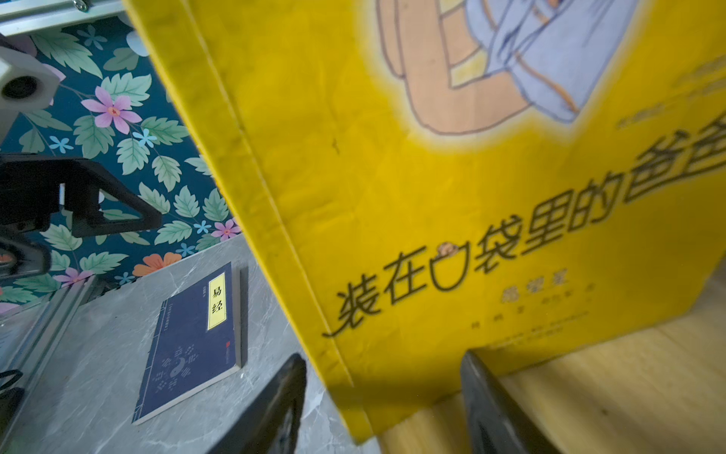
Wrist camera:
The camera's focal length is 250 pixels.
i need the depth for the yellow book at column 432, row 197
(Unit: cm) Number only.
6.8
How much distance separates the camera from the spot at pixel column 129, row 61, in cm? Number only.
41.6
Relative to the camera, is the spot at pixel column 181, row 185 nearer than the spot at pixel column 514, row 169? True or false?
false
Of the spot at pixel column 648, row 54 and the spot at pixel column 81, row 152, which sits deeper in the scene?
spot at pixel column 81, row 152
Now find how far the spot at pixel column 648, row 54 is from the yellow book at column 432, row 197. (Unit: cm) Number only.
6.0
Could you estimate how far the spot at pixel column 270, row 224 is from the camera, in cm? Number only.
6.2
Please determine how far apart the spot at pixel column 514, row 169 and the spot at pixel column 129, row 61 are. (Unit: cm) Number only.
61.0
